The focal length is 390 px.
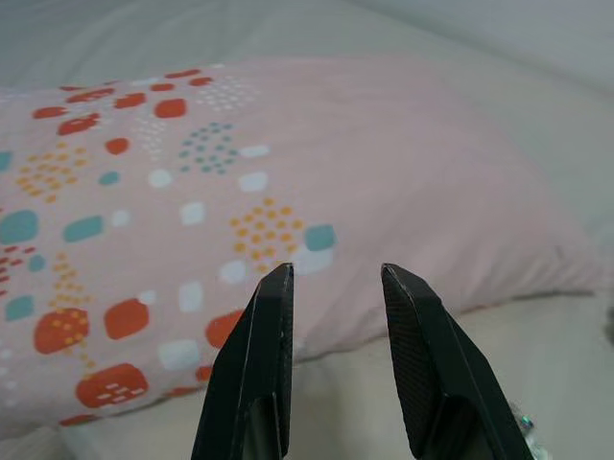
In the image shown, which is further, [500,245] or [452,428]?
[500,245]

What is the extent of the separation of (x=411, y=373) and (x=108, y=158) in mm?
305

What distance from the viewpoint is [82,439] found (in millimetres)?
314

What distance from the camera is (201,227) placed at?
0.296m

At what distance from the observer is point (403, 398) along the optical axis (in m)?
0.089

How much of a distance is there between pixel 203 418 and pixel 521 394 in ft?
1.171

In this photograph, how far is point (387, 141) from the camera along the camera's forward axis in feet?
1.172

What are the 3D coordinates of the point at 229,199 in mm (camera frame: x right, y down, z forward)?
(-60, -20, 308)

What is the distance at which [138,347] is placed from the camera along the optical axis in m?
0.274

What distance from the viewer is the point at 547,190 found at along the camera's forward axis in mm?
377

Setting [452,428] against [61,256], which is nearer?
[452,428]

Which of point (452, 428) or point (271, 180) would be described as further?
point (271, 180)

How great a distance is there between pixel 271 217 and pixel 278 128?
0.300ft

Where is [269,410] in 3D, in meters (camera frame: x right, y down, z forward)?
(-0.006, 0.032, 0.068)

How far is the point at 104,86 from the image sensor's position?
1.309ft

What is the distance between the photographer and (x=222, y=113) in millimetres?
354

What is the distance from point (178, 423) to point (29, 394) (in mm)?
107

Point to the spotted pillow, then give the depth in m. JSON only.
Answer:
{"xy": [288, 162], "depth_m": 0.331}
